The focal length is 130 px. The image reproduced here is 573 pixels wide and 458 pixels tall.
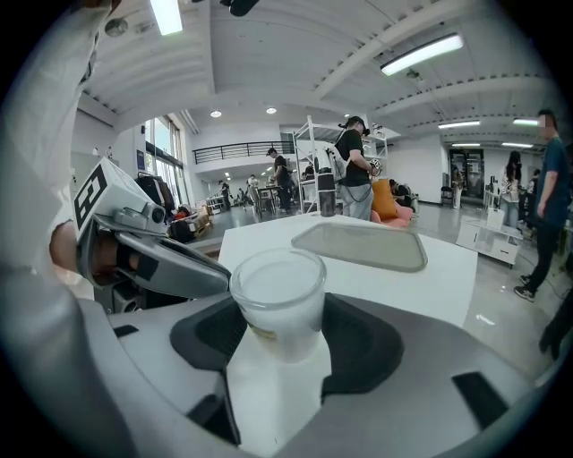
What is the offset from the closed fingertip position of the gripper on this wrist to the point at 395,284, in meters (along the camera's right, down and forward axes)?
(0.206, 0.051, 0.090)

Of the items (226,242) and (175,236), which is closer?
(226,242)

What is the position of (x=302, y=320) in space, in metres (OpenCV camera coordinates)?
(0.009, 0.054, 0.068)

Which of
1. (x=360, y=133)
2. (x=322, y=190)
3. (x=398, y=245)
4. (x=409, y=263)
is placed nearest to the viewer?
(x=409, y=263)

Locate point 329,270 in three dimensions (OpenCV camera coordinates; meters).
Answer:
(0.095, 0.094, 0.276)

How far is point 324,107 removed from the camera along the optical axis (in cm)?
236.3

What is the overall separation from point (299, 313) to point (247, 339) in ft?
0.475

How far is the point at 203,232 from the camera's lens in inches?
113.72

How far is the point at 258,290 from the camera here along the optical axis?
73 mm

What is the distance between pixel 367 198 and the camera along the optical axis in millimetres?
1261

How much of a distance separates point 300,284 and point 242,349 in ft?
0.500

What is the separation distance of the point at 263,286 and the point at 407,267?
11.81 inches

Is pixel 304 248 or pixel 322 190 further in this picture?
pixel 322 190

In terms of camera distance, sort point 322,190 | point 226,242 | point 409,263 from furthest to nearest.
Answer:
point 322,190 → point 226,242 → point 409,263

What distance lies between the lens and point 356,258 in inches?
11.36

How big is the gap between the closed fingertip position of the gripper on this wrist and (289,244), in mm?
332

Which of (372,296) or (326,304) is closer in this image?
(326,304)

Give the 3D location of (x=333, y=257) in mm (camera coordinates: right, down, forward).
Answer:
(117, 74, 317)

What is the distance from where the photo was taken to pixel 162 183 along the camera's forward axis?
93.28 inches

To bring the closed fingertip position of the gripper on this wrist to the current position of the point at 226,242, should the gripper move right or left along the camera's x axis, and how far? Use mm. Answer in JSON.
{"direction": "left", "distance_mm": 242}

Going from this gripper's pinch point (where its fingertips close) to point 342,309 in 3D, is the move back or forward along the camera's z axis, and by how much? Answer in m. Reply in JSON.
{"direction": "back", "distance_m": 0.038}

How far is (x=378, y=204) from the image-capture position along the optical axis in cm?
163.3

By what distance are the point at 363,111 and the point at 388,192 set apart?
2.693 metres

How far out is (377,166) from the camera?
119.3cm

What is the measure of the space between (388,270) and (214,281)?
0.305 m

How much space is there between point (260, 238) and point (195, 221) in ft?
8.739

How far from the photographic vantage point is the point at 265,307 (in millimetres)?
65
